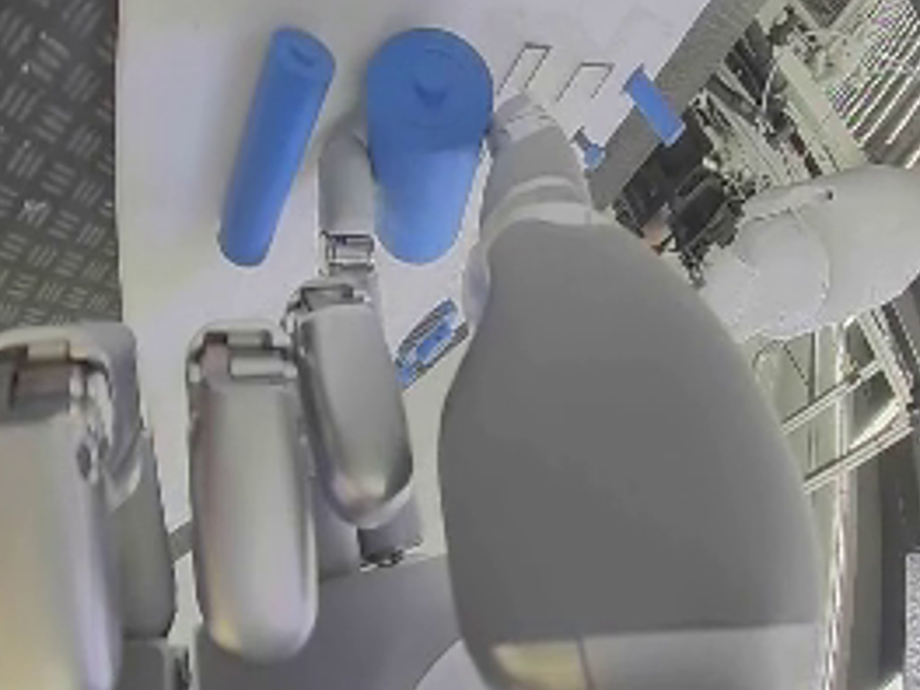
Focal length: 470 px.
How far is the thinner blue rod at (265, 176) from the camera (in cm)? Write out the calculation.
Real size ≈ 5.0 cm
Edge pixels: (239, 264), (307, 36)
Apparent size = √((307 − 239)² + (264 − 36)²) = 238 px
Depth = focal length × real size / apparent size = 470 × 5.0 / 238 = 9.9 cm
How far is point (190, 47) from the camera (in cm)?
8.1
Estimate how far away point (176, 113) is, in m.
0.089
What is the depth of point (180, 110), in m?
0.089
